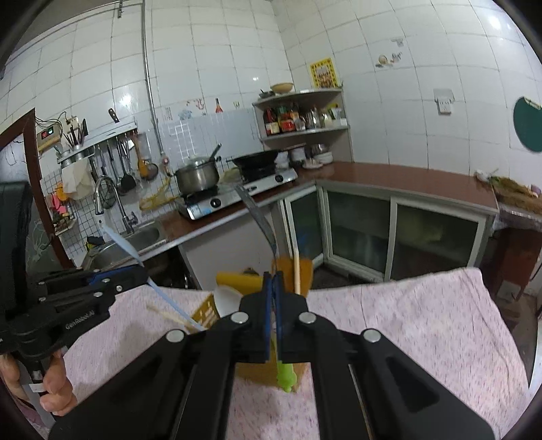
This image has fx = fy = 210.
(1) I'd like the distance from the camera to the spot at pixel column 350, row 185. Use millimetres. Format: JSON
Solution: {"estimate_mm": 1104}
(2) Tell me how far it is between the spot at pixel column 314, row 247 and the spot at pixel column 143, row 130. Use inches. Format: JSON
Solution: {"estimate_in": 57.1}
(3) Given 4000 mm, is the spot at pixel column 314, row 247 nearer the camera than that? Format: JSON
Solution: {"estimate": true}
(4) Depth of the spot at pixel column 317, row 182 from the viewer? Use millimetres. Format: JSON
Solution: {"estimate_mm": 1296}
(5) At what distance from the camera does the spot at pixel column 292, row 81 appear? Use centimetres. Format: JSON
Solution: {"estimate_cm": 171.5}
